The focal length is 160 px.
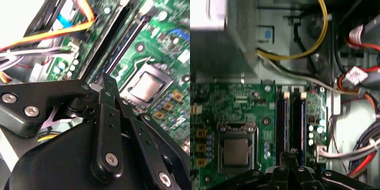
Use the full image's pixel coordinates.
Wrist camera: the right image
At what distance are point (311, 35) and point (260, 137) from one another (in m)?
0.16

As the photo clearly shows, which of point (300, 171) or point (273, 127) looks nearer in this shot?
point (300, 171)

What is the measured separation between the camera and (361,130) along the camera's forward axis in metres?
0.23

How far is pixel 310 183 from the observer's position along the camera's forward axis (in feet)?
0.28

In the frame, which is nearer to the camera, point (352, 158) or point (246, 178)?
point (246, 178)

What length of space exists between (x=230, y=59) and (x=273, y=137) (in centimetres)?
12.4

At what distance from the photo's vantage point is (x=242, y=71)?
165mm

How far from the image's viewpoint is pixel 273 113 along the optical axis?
208 millimetres

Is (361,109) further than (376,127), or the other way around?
(361,109)

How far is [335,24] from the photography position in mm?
226

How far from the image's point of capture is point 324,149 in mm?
187

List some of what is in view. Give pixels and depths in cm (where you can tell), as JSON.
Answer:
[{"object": "yellow cable", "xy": [324, 27]}, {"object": "green motherboard", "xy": [244, 102], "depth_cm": 20.6}, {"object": "processor socket", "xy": [236, 150], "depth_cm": 19.6}, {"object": "like strip", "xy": [281, 123], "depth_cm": 20.3}]

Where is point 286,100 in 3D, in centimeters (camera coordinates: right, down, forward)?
(0.2, 0.6, 20.3)

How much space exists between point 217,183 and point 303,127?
13.6cm

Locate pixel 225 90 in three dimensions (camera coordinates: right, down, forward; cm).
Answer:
(-7.9, -0.6, 20.4)

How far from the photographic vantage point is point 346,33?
17.6cm

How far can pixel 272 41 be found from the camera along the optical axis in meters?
0.22
